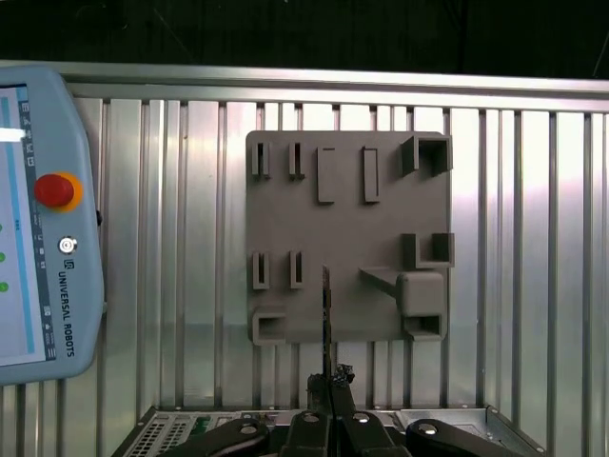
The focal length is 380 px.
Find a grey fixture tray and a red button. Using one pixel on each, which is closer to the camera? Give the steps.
Grey fixture tray: pixel (352, 202), depth ~ 38.9 cm
Red button: pixel (53, 190), depth ~ 32.8 cm
Compare the depths: 32.8 < 38.9
Closer: red button
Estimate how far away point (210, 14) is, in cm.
119.5
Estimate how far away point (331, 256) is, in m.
0.388
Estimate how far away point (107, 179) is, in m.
0.382
